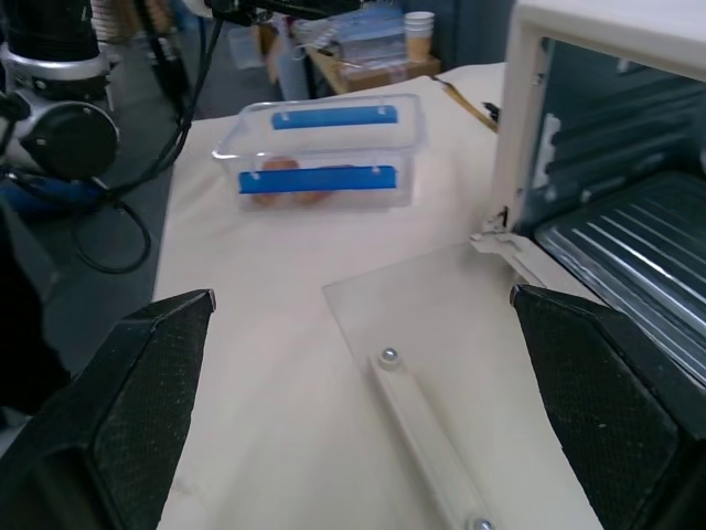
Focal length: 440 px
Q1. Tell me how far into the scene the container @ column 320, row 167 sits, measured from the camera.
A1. 40 cm

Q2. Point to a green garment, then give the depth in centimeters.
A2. can't see any green garment

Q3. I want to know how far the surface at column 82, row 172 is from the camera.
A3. 35 cm

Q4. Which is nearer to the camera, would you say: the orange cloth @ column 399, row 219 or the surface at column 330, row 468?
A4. not visible

